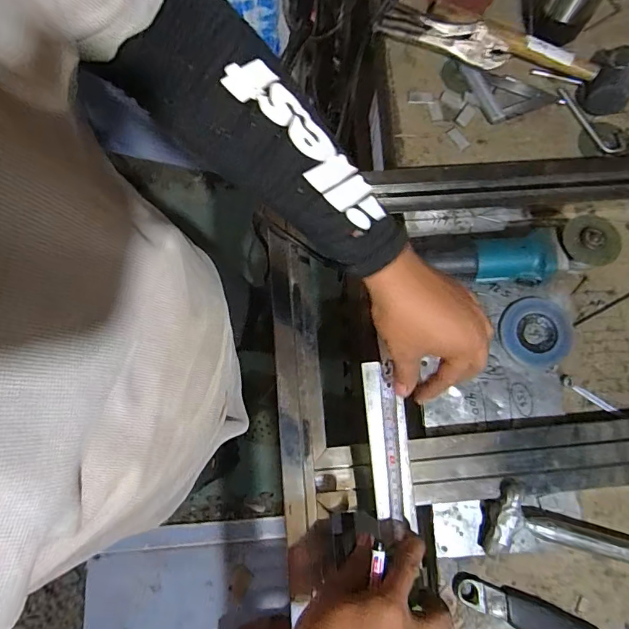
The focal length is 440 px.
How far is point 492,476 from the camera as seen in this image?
21.42 inches

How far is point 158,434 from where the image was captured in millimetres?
275

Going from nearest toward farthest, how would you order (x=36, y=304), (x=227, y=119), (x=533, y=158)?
(x=36, y=304) → (x=227, y=119) → (x=533, y=158)

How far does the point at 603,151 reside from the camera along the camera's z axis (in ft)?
2.275

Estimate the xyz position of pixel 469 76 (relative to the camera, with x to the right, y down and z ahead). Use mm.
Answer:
(250, -383, 715)

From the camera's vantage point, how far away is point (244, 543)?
1252 mm

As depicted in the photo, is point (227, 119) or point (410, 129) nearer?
point (227, 119)

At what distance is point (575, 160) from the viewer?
0.676m

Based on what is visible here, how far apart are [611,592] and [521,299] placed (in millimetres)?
374

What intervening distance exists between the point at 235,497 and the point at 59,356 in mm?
1236

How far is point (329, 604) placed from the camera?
0.353 m

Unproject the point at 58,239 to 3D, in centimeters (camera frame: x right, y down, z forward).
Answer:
(-10.3, -3.0, 17.8)

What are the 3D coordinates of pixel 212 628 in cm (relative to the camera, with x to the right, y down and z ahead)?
(-26.6, 81.6, 115.4)

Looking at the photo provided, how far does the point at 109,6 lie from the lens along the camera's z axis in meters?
0.244

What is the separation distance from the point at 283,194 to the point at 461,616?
1.734 feet

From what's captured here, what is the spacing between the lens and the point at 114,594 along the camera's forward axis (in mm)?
1193

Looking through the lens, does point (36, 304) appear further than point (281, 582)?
No

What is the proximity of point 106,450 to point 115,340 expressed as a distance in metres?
0.069

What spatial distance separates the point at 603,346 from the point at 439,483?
1.021 ft

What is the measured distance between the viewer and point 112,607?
1.188m

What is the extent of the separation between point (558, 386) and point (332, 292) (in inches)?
34.91

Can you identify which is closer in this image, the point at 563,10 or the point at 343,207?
the point at 343,207

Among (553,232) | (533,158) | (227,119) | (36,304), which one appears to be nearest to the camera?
(36,304)
